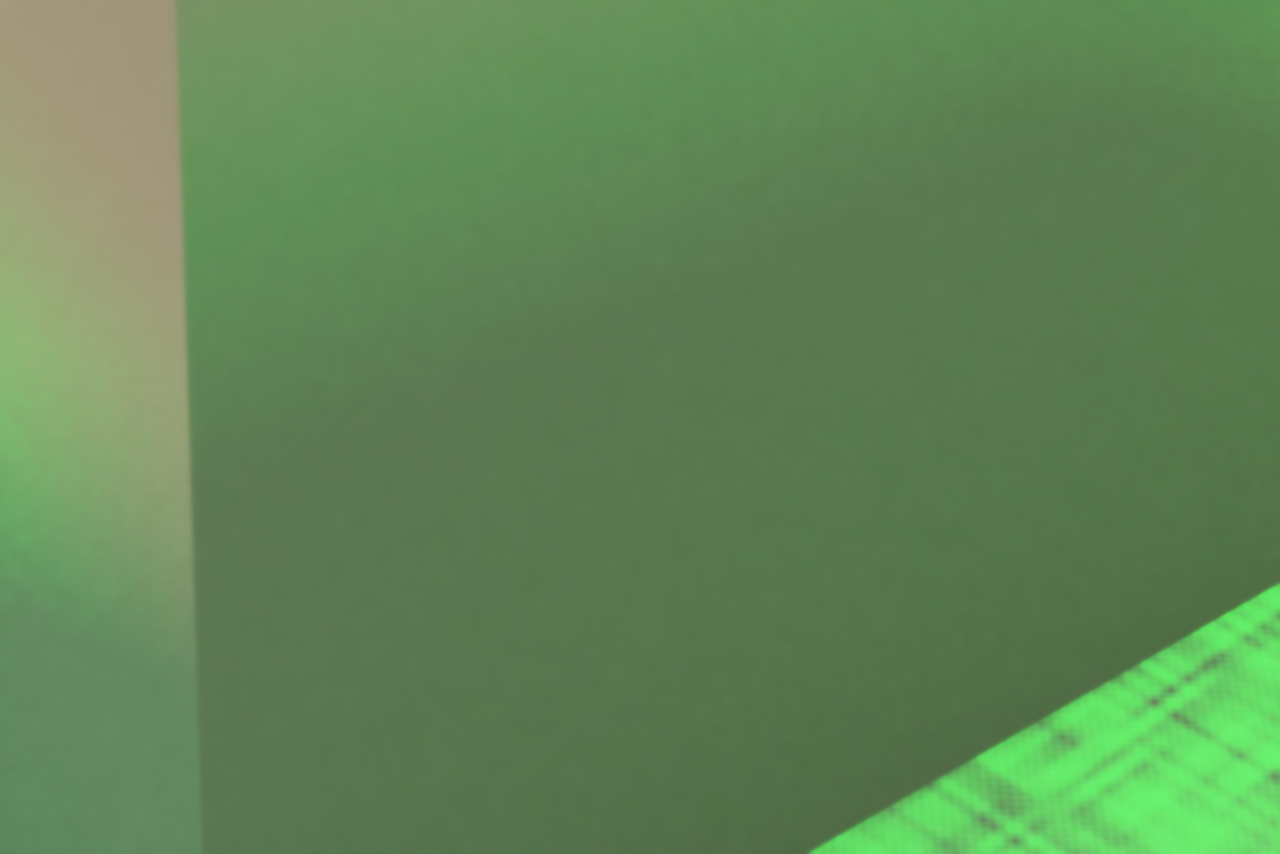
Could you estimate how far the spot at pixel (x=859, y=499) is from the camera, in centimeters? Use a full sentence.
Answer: Looking through the camera, the spot at pixel (x=859, y=499) is about 43.6 cm away.
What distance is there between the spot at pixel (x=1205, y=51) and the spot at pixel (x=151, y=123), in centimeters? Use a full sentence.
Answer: The real-world distance between the spot at pixel (x=1205, y=51) and the spot at pixel (x=151, y=123) is approximately 14.6 cm.
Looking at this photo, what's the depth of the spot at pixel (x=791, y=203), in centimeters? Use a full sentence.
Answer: The camera is separated from the spot at pixel (x=791, y=203) by 40.2 cm.
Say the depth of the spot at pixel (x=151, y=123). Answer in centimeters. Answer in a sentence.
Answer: The distance between the camera and the spot at pixel (x=151, y=123) comes out to 34.2 cm.
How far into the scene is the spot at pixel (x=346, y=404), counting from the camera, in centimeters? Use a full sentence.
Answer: Relative to the camera, the spot at pixel (x=346, y=404) sits at a depth of 37.1 cm.
